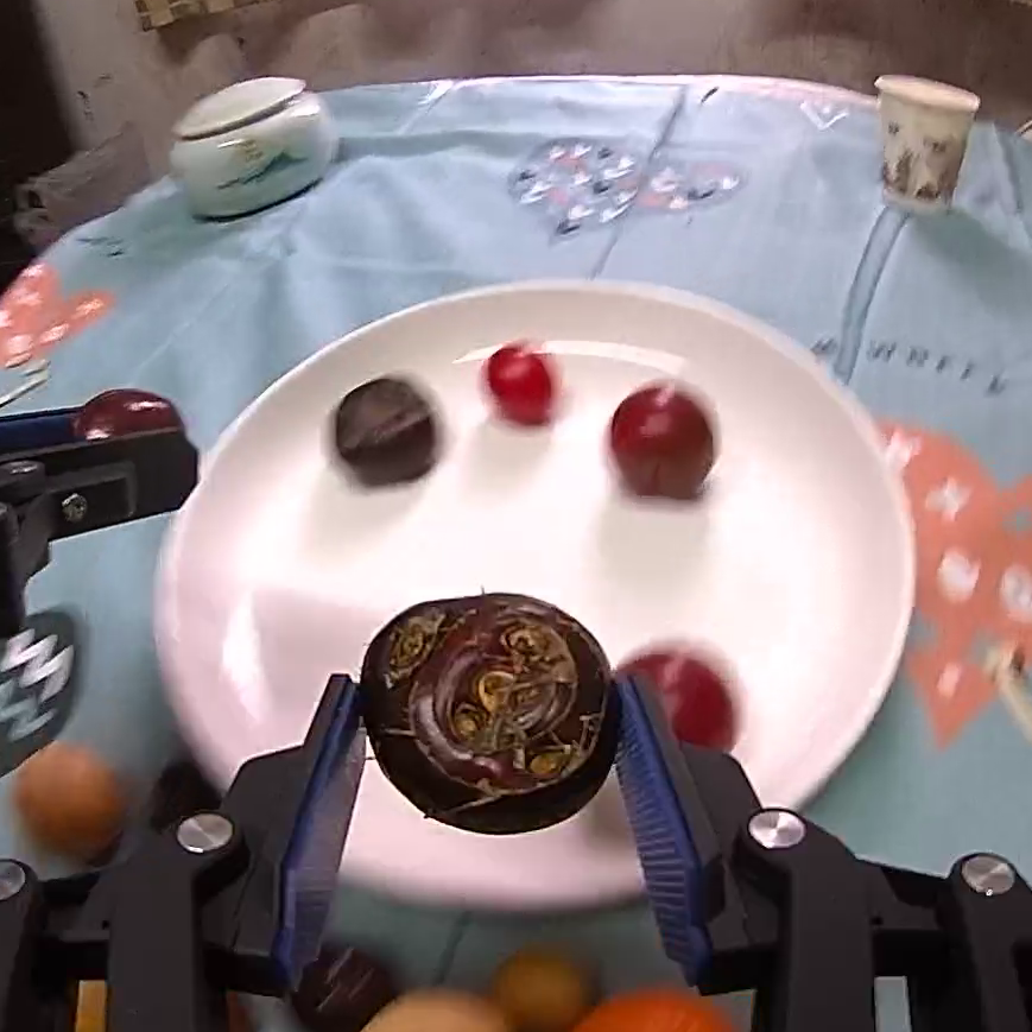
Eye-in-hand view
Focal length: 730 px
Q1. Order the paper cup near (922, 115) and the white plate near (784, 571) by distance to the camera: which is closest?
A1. The white plate

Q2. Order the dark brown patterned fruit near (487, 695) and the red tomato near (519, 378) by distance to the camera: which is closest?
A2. The dark brown patterned fruit

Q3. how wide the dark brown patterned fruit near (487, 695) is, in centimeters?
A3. 3.9 cm

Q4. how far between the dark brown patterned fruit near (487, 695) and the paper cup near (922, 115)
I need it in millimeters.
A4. 455 mm

